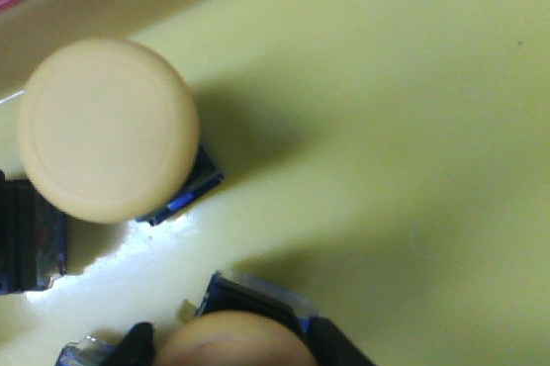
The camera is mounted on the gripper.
[request] Which way, left or right, is the correct direction to pan the camera to centre the yellow button seen at (x=109, y=123)? Format: JSON
[reply] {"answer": "left"}
[request] To find the yellow tray seen at (x=375, y=131) in a copy of this photo flipped top-to-bottom, should you look on the right or left? Format: JSON
[reply] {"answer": "right"}
